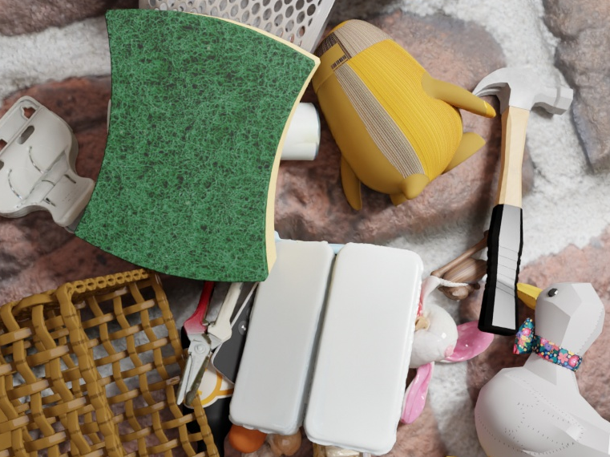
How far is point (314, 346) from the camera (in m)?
0.722
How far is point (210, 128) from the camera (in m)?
0.692
